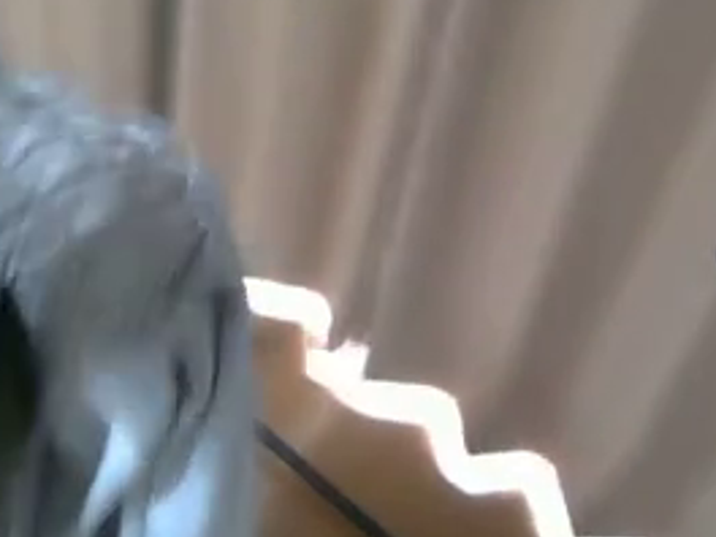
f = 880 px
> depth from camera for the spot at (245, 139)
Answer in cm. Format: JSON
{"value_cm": 112.6}
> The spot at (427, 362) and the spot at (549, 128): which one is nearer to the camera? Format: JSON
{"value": "spot at (549, 128)"}
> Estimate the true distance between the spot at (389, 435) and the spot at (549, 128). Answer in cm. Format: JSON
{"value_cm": 46.8}
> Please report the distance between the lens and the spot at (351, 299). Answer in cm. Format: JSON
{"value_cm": 118.4}
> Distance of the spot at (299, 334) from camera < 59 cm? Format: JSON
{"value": false}
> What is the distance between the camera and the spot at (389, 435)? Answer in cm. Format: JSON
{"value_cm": 113.9}
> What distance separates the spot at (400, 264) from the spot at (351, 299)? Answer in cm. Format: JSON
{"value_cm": 13.0}
